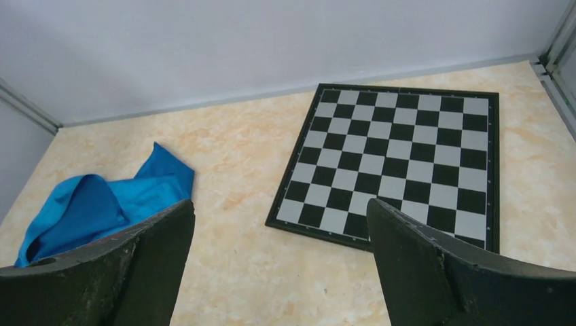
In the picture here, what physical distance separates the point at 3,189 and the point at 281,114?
0.706m

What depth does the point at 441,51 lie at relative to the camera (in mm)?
558

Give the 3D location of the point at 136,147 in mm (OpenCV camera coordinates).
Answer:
(-350, -42, 676)

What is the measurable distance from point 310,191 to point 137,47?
464 mm

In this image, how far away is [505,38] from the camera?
0.527 m

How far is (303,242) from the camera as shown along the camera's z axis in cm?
45.5

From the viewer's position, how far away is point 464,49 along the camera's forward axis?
0.550m

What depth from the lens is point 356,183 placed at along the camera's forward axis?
0.464 metres

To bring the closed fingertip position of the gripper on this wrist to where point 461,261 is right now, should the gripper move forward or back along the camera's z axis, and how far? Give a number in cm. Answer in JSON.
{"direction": "back", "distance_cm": 7.5}

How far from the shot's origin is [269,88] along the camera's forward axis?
2.161ft

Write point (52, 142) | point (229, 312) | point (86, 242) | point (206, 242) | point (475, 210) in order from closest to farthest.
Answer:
point (475, 210) < point (229, 312) < point (206, 242) < point (86, 242) < point (52, 142)

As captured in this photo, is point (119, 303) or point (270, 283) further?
point (270, 283)

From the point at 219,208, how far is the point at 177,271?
411mm

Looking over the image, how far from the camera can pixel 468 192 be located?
413 millimetres

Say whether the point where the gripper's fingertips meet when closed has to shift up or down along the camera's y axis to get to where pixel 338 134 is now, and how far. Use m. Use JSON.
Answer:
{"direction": "up", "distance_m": 0.074}

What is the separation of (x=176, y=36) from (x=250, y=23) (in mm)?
153

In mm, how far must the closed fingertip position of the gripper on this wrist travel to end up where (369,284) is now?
312

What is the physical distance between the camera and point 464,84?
539mm

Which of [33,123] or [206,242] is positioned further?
[33,123]

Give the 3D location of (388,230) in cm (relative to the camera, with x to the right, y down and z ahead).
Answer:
(4.1, 2.7, 11.9)

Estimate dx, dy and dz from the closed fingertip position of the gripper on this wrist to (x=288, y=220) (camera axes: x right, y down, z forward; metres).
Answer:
(0.004, 0.066, 0.310)

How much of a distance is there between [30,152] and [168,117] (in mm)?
412

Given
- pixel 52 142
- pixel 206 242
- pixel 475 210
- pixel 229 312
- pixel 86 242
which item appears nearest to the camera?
pixel 475 210

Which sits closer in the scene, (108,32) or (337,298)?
(337,298)

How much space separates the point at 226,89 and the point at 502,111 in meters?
0.544

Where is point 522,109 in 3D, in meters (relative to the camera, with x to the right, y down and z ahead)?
(0.390, -0.093, 0.484)

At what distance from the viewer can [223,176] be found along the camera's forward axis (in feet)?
1.858
